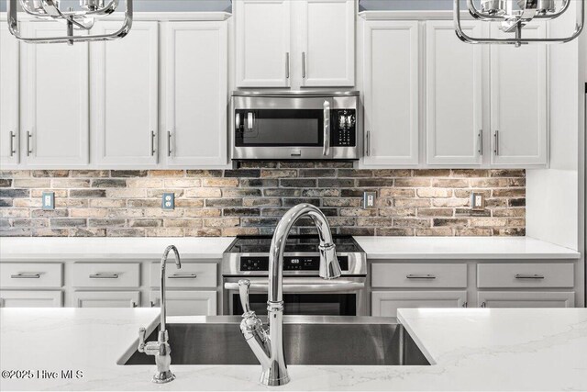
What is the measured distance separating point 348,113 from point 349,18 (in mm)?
589

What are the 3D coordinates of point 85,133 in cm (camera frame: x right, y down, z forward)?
(-126, -38, 295)

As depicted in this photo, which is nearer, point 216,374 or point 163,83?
point 216,374

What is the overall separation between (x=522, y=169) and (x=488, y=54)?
0.82 m

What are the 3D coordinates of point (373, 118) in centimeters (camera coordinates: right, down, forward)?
(49, -47, 296)

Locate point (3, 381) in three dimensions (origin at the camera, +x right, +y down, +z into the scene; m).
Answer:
(-0.59, 0.37, 0.98)

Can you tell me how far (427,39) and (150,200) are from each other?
6.75ft

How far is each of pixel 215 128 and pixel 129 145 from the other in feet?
1.76

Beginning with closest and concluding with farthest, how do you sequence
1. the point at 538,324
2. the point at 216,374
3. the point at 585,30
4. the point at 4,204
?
the point at 216,374 → the point at 538,324 → the point at 585,30 → the point at 4,204

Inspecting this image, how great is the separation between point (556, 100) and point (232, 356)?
2.50 m

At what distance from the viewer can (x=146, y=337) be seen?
4.36 ft

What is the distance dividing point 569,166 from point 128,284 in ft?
8.41

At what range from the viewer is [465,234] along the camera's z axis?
10.8ft

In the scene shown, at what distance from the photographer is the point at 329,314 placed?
2.65m

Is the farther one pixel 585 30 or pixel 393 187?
pixel 393 187

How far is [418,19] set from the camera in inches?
116

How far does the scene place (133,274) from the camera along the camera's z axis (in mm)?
2662

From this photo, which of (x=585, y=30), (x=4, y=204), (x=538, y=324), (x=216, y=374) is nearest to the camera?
(x=216, y=374)

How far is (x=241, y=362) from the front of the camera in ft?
4.78

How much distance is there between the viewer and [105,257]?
2.66 meters

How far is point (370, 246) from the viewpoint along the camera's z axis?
2873mm

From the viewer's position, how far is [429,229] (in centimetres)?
330
